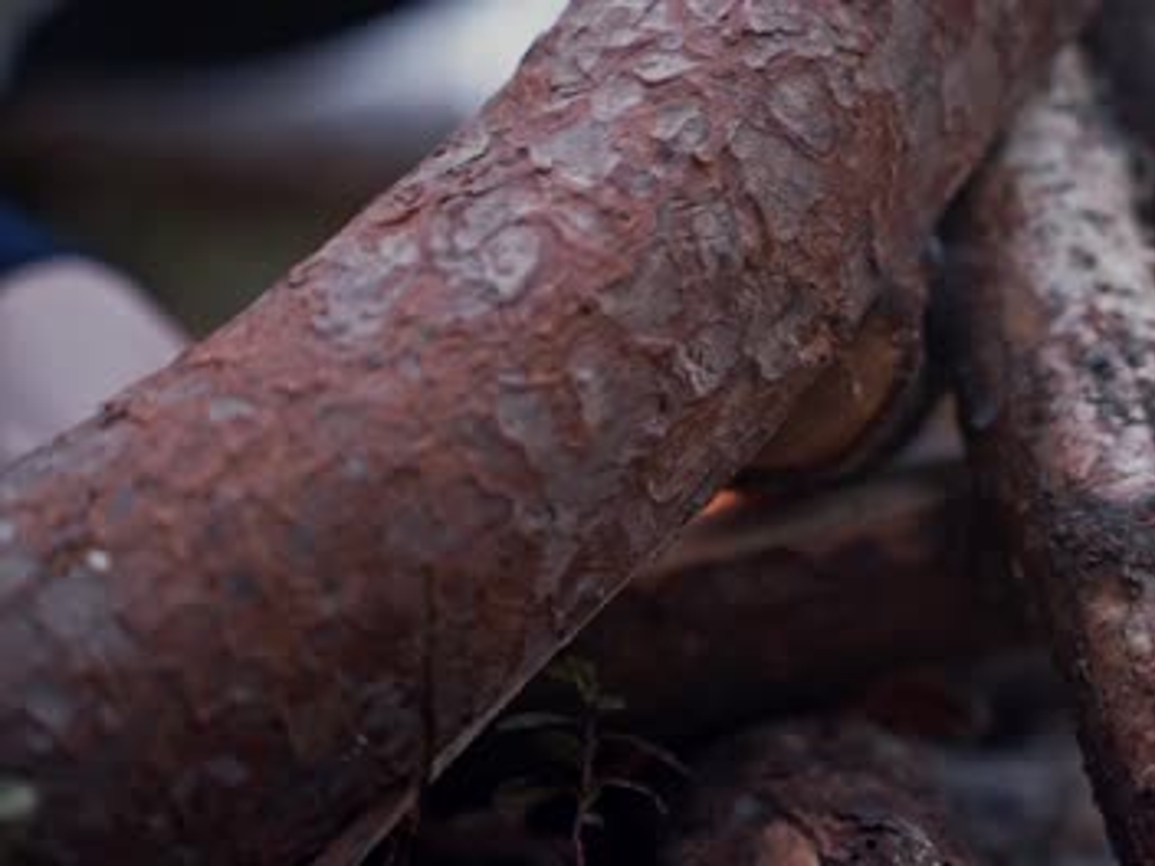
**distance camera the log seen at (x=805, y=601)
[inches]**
Roughly 43.7 inches

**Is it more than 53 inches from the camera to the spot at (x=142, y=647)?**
No

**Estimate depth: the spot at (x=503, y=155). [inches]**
Roughly 35.2 inches

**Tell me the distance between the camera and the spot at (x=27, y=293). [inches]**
Roughly 52.8 inches

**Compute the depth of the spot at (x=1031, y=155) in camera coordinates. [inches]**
Roughly 44.1 inches

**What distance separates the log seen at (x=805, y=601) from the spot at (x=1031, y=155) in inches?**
Roughly 7.8 inches

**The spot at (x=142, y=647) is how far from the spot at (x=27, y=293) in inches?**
Roughly 22.3 inches

